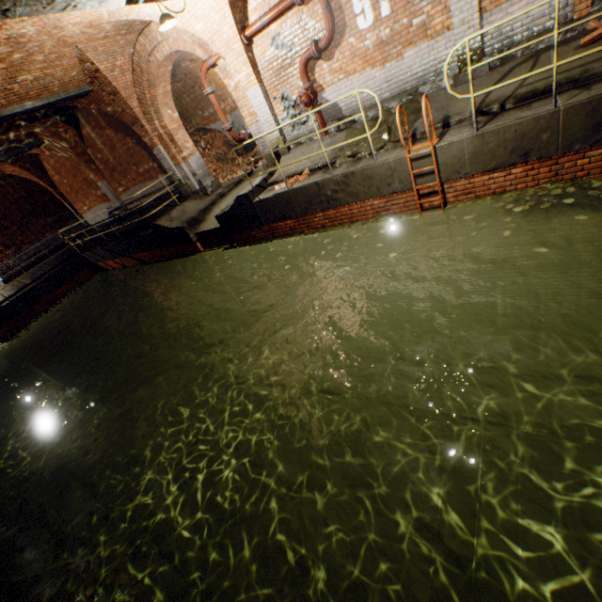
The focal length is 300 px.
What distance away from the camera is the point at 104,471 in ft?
34.0

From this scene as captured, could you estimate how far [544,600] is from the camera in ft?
14.7

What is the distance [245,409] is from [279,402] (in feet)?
4.44

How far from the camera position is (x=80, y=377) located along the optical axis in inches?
591

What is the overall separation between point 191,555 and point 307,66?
1190cm

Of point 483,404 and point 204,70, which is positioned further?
point 204,70

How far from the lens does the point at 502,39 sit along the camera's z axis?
573 centimetres

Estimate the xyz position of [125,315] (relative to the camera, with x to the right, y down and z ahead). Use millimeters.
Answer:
(-9944, 826, 17062)

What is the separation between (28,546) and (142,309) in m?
10.8

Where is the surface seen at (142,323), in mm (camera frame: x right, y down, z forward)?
(-9067, 1265, 17219)

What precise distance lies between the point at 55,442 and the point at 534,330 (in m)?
17.5

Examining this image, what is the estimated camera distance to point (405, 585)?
5215mm

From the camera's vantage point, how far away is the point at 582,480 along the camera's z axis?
5230mm

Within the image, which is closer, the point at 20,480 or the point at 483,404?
the point at 483,404

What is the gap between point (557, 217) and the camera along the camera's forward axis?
5.38 meters

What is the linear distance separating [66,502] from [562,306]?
15.0 meters

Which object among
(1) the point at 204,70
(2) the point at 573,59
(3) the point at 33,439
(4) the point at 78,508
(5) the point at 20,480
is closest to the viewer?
(2) the point at 573,59

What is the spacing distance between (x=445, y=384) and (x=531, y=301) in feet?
8.72

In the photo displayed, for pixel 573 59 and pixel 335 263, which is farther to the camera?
pixel 335 263

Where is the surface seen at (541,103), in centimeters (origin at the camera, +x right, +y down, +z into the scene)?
(382, -313, 479)

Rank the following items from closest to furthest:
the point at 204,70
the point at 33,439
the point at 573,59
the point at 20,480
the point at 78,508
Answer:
the point at 573,59 < the point at 204,70 < the point at 78,508 < the point at 20,480 < the point at 33,439

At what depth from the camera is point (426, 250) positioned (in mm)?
6934

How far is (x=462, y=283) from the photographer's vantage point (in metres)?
7.12
